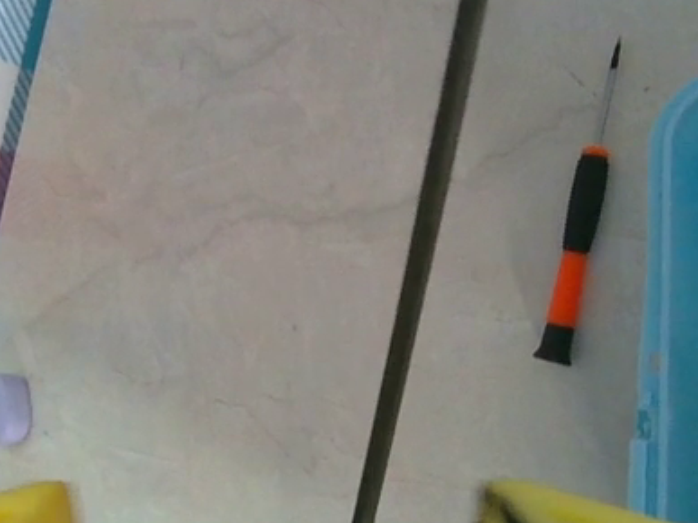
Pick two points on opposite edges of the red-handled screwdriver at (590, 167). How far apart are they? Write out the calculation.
Actual span ≈ 14.6 cm
Edge pixels: (551, 362), (617, 40)
Apparent span = √((617 − 551)² + (362 − 40)²) = 329 px
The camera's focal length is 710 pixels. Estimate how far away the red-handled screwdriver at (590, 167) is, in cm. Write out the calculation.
Depth = focal length × actual span / apparent span = 710 × 14.6 / 329 = 31.5 cm
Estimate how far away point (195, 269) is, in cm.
48.2
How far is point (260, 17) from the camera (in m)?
0.472
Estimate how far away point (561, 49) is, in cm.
33.0
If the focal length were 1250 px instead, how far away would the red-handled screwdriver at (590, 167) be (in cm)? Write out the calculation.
Depth = focal length × actual span / apparent span = 1250 × 14.6 / 329 = 55.5 cm
